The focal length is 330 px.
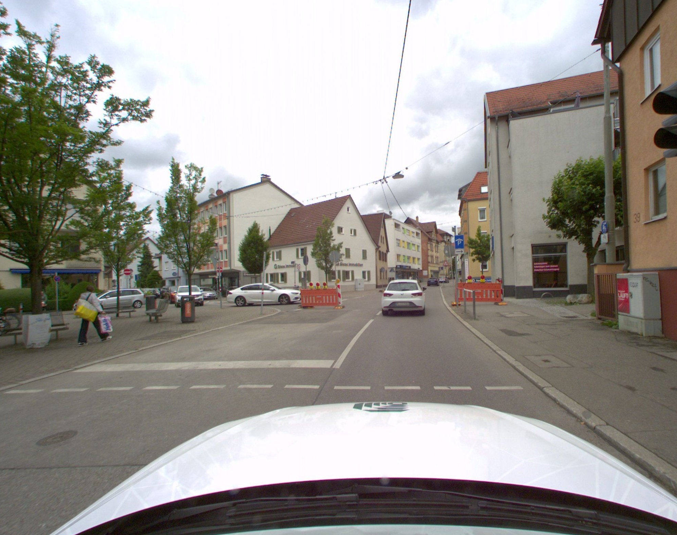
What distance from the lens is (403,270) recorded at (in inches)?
2554

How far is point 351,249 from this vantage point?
38.0 m

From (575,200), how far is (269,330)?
1299 cm

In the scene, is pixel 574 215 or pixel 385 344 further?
pixel 574 215

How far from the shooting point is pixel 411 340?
770cm

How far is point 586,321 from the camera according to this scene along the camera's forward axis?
884 centimetres

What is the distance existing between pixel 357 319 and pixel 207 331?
4.97 metres

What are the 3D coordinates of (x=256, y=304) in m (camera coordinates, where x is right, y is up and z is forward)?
(-5.40, -2.51, 23.22)

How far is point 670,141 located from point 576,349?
4446mm

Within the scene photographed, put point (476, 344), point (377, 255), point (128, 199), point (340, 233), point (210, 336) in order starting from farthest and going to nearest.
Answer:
point (377, 255), point (340, 233), point (128, 199), point (210, 336), point (476, 344)

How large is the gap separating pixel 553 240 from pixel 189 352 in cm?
1810

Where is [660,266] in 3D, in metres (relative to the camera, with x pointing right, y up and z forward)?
(6.82, 0.02, 6.27)

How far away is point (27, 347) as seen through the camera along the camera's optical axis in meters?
9.59

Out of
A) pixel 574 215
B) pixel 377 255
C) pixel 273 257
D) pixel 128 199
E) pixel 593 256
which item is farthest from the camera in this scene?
pixel 377 255

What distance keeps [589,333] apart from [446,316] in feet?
17.7

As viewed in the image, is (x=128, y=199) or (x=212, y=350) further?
(x=128, y=199)

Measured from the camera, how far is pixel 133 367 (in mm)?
6500

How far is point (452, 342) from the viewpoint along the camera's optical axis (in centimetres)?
731

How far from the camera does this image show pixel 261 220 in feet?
137

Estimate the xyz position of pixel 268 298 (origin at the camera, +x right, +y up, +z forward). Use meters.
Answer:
(-4.32, -1.95, 21.72)

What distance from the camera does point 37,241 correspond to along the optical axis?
9.23m

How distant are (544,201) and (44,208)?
20493 mm

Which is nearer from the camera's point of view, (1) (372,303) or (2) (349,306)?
(2) (349,306)
